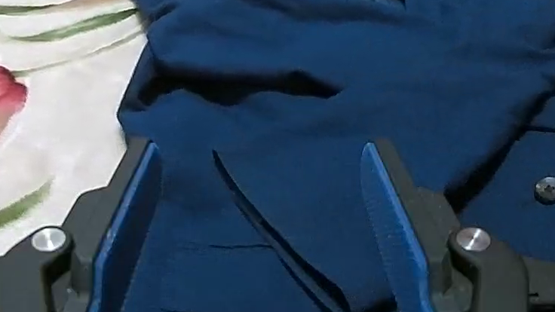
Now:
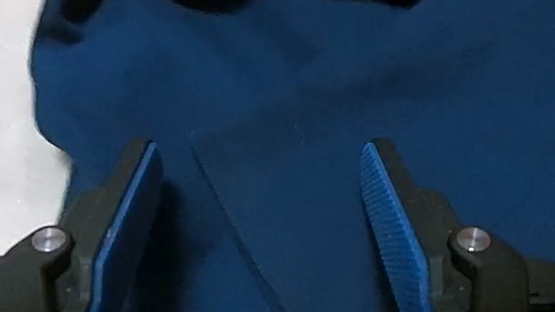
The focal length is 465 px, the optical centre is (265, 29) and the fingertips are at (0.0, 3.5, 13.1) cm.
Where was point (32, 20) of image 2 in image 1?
[116, 102]
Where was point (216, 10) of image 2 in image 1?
[227, 103]
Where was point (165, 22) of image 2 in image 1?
[198, 105]
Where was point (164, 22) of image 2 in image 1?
[197, 105]
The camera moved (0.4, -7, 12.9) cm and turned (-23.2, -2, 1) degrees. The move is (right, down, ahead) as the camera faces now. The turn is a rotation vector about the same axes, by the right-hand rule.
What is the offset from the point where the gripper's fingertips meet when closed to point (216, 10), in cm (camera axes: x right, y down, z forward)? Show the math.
Same point in image 1: (227, 103)
Lens distortion: small
Without the rotation = (227, 103) rotated by (23.2, 2, -1) degrees = (243, -88)
Shift in y = -88 - 10 = -98 px
Pixels from centre = -88 - 29 = -117 px
Depth = (focal length × move down - pixels from centre × move ahead) / shift = (465 × (-7) - (-117) × 12.9) / (-98) = (-3255 - (-1509.3)) / (-98) = -1745.7 / (-98) = 17.8 cm
Right of the camera = (x - centre x) × depth / focal length = (216 - 265) × 17.8 / 465 = -1.9 cm
Down from the camera = (y - centre y) × depth / focal length = (10 - 29) × 17.8 / 465 = -0.7 cm
From the fingertips = (right, down, depth) - fingertips = (-1.9, -0.7, 17.8) - (0.0, 3.5, 13.1) = (-1.9, -4.2, 4.7) cm
Between the fingers? no
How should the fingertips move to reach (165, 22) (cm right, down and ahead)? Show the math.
Same point in image 1: (198, 105)
Lens distortion: small
Without the rotation = (198, 105) rotated by (23.2, 2, -1) degrees = (213, -85)
Shift in y = -85 - 22 = -107 px
Pixels from centre = -85 - 29 = -114 px
Depth = (focal length × move down - pixels from centre × move ahead) / shift = (465 × (-7) - (-114) × 12.9) / (-107) = (-3255 - (-1470.6)) / (-107) = -1784.4 / (-107) = 16.7 cm
Right of the camera = (x - centre x) × depth / focal length = (165 - 265) × 16.7 / 465 = -3.6 cm
Down from the camera = (y - centre y) × depth / focal length = (22 - 29) × 16.7 / 465 = -0.3 cm
From the fingertips = (right, down, depth) - fingertips = (-3.6, -0.3, 16.7) - (0.0, 3.5, 13.1) = (-3.6, -3.8, 3.6) cm
Between the fingers? no
